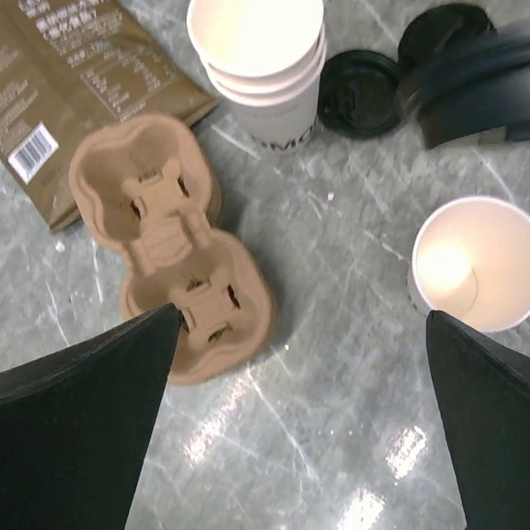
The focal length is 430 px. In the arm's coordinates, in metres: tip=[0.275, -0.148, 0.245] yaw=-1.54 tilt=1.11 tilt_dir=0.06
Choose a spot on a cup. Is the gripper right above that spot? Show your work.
Cup: pixel (479, 269)
Where the gripper would land: (326, 348)
Offset right in the picture: about 0.131 m
Offset up in the picture: about 0.066 m
Picture right, in the arm's axes = (cos(yaw), sin(yaw)) = (cos(-1.54), sin(-1.54)) = (0.031, -1.000)
Picture up, in the arm's axes = (-sin(yaw), cos(yaw)) = (1.000, 0.031)
Move = offset right * picture right + offset up * picture up = 0.131 * (0.031, -1.000) + 0.066 * (1.000, 0.031) = (0.070, -0.129) m
New position = tip + move = (0.275, -0.148) + (0.070, -0.129) = (0.345, -0.277) m
Distance to move = sqrt(0.070^2 + (-0.129)^2) = 0.147 m
Lined up (within 0.02 m)? 0.147 >= 0.02, so no
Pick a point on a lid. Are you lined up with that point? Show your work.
Lid: pixel (359, 77)
Where the gripper would land: (326, 348)
Offset right in the picture: about 0.031 m
Offset up in the picture: about 0.254 m
Picture right, in the arm's axes = (cos(yaw), sin(yaw)) = (cos(-1.54), sin(-1.54)) = (0.031, -1.000)
Picture up, in the arm's axes = (-sin(yaw), cos(yaw)) = (1.000, 0.031)
Move = offset right * picture right + offset up * picture up = 0.031 * (0.031, -1.000) + 0.254 * (1.000, 0.031) = (0.255, -0.023) m
New position = tip + move = (0.275, -0.148) + (0.255, -0.023) = (0.530, -0.171) m
Distance to move = sqrt(0.255^2 + (-0.023)^2) = 0.256 m
Lined up (within 0.02 m)? 0.256 >= 0.02, so no
